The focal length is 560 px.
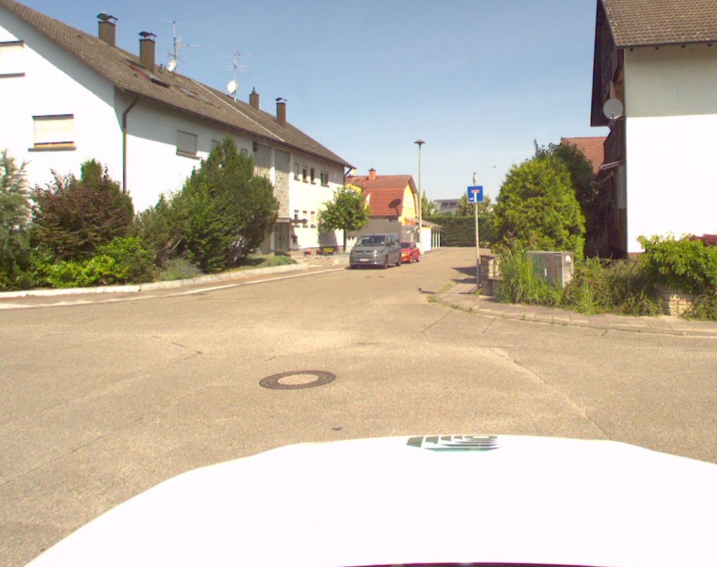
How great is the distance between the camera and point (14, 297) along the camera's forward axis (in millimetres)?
15996

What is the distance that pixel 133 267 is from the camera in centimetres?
1771

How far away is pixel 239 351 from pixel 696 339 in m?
6.42

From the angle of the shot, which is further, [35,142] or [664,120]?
[35,142]

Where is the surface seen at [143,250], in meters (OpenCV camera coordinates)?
(-6.33, -1.06, 18.06)

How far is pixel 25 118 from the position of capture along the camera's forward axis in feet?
69.4

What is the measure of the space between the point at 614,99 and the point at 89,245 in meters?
16.9

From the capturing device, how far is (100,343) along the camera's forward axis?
29.3 ft

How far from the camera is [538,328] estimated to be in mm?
8740

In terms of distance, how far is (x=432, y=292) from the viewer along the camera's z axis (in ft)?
53.4

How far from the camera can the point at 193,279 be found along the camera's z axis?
19.7 m

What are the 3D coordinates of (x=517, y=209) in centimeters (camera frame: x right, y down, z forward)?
(500, -225, 1670)

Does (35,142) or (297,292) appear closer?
(297,292)

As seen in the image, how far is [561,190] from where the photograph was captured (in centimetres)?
1650

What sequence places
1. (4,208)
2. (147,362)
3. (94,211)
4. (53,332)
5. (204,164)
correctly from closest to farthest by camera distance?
(147,362) → (53,332) → (4,208) → (94,211) → (204,164)

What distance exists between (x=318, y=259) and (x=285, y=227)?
102 inches

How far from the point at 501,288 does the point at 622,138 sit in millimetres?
7201

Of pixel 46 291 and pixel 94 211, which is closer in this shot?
pixel 46 291

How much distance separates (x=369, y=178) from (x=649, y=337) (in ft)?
187

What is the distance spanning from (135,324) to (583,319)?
8.01m

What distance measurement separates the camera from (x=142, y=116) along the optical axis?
2149 centimetres

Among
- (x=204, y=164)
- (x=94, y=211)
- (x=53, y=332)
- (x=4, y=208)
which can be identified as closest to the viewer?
(x=53, y=332)

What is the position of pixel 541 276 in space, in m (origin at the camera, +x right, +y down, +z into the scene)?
(3.96, -0.14, 11.55)
